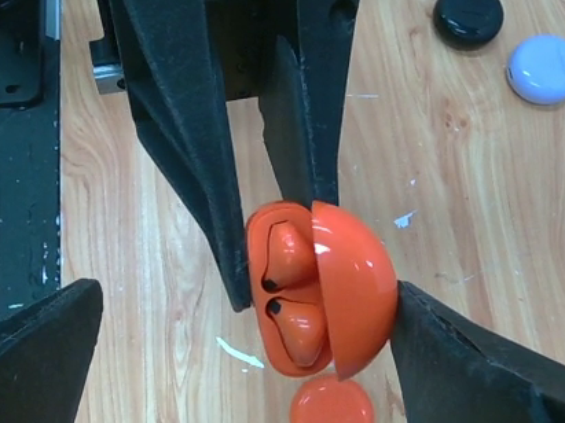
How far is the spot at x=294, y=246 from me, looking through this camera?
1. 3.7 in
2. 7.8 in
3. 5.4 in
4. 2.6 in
3. 5.4 in
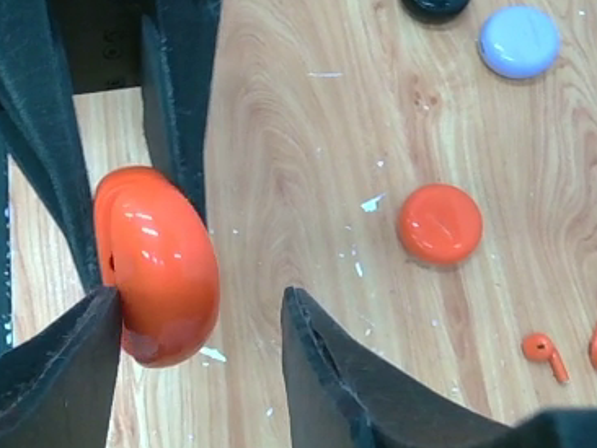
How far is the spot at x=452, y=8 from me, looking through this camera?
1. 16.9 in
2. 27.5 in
1. 16.9 in
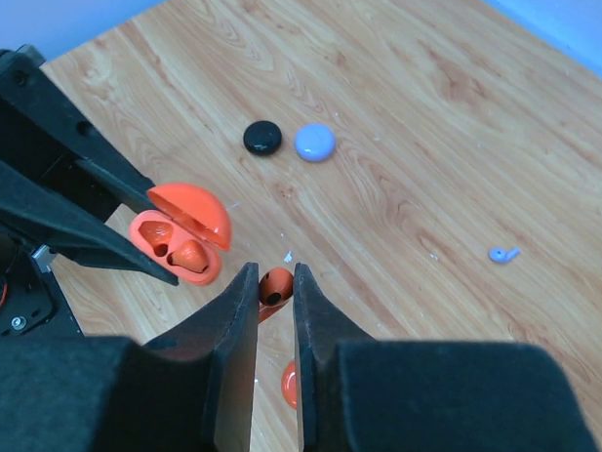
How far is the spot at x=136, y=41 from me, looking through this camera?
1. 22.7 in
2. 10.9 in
1. 22.7 in
